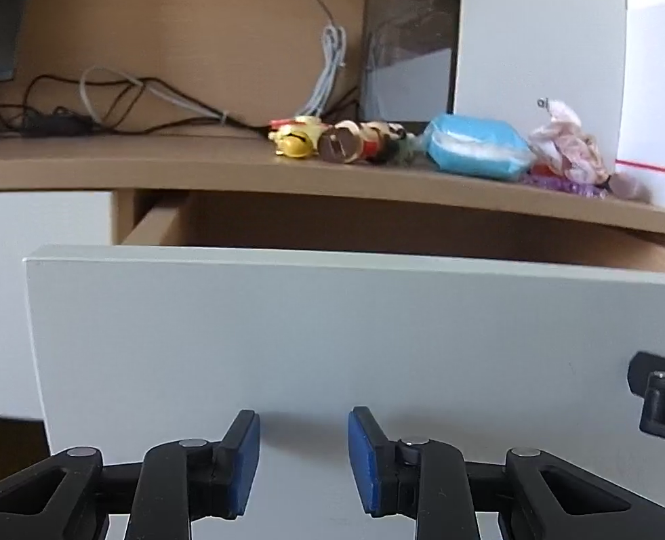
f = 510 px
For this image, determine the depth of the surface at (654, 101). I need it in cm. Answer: It's 45.2 cm away.
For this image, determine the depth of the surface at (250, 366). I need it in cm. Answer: Close to 13.4 cm.
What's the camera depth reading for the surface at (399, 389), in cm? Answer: 14.3 cm or so.
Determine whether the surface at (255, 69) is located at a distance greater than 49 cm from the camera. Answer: yes
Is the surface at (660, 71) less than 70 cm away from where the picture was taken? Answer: yes
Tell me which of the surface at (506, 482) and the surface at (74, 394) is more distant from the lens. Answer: Looks like the surface at (74, 394).
